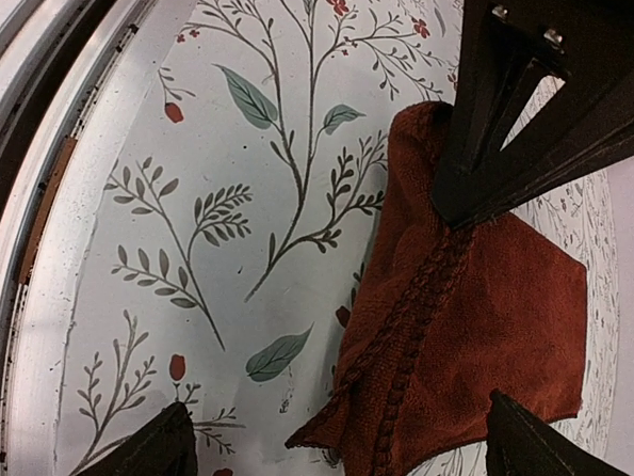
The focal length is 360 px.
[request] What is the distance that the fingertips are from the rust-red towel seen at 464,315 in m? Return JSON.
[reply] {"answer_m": 0.103}
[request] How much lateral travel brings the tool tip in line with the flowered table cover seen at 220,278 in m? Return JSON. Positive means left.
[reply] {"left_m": 0.041}
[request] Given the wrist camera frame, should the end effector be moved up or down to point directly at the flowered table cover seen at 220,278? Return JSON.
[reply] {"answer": "up"}
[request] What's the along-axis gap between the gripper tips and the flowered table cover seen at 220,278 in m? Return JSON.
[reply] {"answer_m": 0.040}
